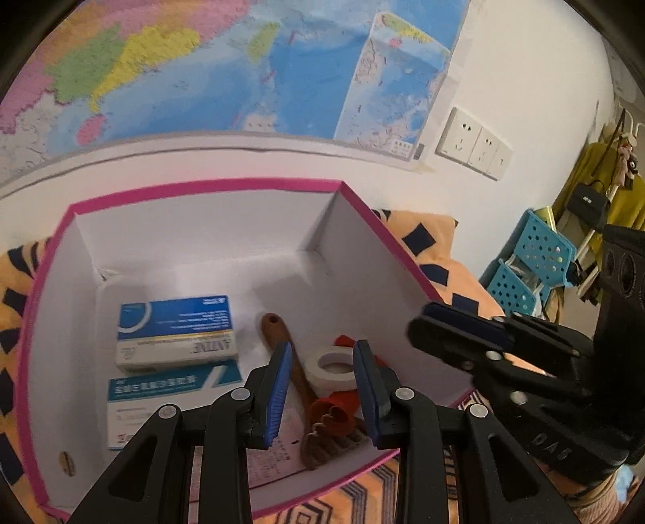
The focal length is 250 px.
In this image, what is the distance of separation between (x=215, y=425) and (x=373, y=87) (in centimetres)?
32.4

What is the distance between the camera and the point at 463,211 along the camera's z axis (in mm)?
458

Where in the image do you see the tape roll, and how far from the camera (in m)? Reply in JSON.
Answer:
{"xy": [331, 369], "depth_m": 0.203}

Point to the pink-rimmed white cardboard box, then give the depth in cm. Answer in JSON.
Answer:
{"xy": [202, 190], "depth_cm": 19.7}

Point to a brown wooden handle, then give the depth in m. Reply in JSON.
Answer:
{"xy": [273, 328], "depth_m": 0.221}

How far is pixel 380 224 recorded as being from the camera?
220 millimetres

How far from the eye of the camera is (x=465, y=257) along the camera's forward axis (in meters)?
0.63

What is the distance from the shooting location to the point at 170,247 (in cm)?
22.3

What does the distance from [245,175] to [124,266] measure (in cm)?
17.1

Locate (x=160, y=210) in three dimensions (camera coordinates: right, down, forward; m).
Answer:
(-0.153, -0.069, 0.189)

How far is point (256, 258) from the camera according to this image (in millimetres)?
289

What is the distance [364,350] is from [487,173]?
1.624 feet

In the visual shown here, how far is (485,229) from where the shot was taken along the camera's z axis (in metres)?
0.56

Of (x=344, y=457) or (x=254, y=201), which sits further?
(x=254, y=201)

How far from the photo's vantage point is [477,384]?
0.09m

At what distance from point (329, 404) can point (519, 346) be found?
138 millimetres

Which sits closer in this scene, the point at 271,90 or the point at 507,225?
the point at 271,90

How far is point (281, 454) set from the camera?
0.15 metres

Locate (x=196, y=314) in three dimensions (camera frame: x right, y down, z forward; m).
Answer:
(-0.109, 0.026, 0.192)
